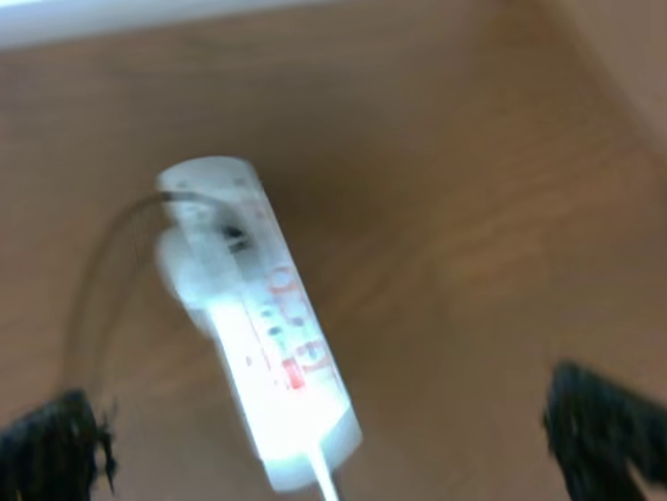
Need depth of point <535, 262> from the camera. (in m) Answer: Around 0.38 meters.
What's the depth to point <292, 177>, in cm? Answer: 36 centimeters or so.
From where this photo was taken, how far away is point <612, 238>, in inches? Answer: I'd say 16 inches.
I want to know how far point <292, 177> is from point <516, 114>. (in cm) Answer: It's about 23 centimeters.
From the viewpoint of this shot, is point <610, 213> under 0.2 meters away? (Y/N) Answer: N
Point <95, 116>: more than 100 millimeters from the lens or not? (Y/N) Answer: Y
